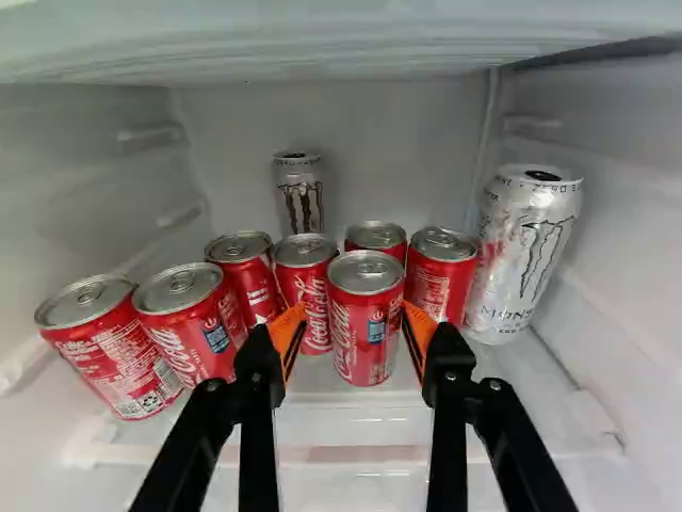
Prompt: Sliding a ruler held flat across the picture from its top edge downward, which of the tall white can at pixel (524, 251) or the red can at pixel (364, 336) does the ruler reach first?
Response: the tall white can

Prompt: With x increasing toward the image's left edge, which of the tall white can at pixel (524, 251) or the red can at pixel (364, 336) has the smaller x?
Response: the tall white can

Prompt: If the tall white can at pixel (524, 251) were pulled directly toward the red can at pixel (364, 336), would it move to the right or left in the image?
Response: left

